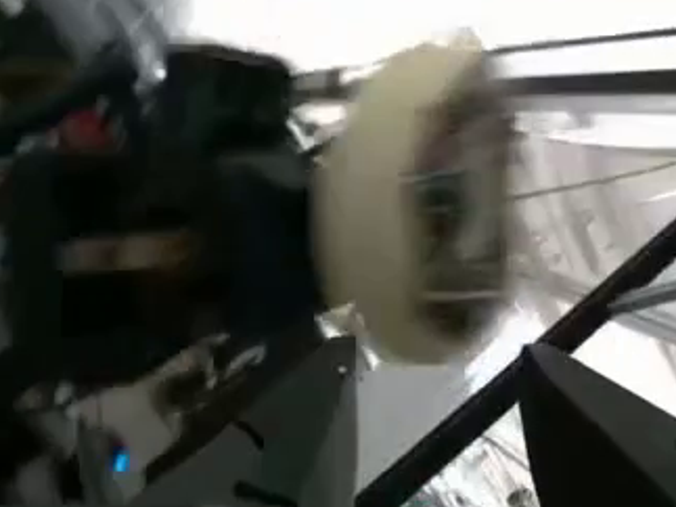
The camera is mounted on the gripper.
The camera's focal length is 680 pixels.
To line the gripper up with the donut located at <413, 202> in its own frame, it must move 1.5 cm up.
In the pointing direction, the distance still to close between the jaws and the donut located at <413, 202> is 4.7 cm.
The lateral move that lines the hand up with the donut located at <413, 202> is 0.4 cm left.
